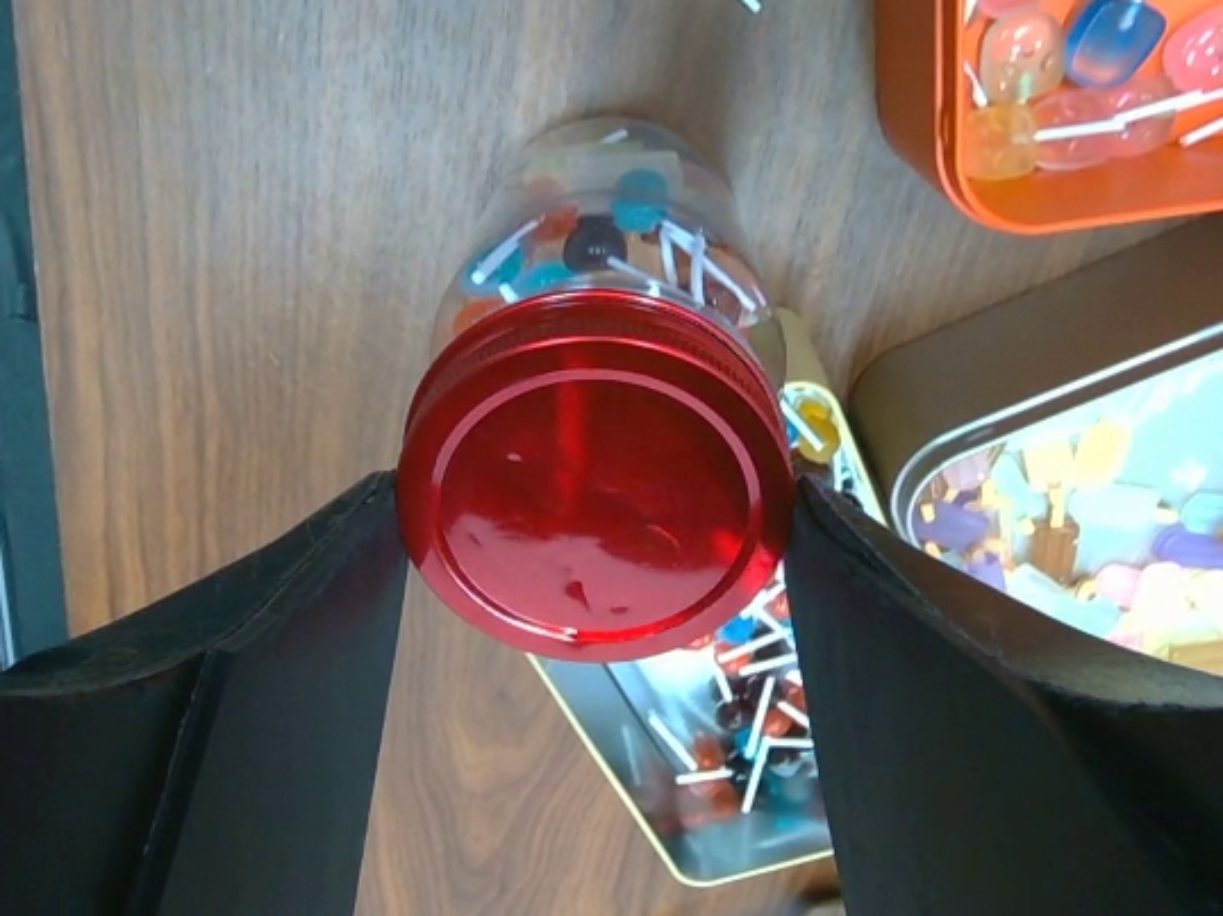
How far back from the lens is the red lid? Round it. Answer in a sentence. Seen from the camera, the red lid lies at a depth of 0.14 m.
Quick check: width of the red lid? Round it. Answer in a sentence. The breadth of the red lid is about 0.06 m.
